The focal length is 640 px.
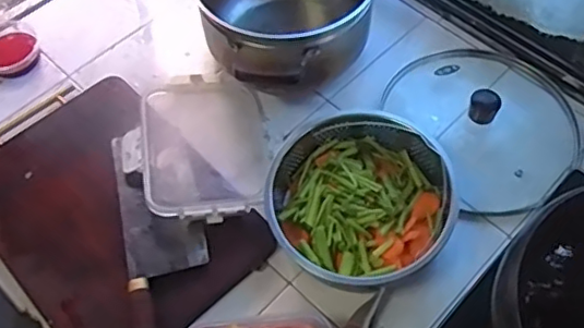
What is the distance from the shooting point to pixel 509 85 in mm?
877

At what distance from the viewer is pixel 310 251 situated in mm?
729

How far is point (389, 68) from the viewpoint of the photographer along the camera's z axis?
0.914 meters

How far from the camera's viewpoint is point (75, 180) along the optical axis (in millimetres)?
790

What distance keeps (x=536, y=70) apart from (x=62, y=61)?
0.665m

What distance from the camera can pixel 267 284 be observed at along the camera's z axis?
0.740 metres

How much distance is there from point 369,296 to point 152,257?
0.811 feet

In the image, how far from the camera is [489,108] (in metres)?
0.796

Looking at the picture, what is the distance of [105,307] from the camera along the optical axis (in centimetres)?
70.3

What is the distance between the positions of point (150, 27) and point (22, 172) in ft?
0.991

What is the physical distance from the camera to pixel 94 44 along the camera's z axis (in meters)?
0.936

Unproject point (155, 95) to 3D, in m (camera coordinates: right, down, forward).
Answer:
(-0.181, -0.093, 0.857)

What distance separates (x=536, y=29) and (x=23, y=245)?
68.3 cm

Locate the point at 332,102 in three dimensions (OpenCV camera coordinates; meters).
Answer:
(0.057, -0.085, 0.876)

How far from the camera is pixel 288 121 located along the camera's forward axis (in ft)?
2.760

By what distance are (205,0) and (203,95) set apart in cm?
14.7

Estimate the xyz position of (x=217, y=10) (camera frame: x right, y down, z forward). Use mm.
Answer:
(-107, -225, 927)
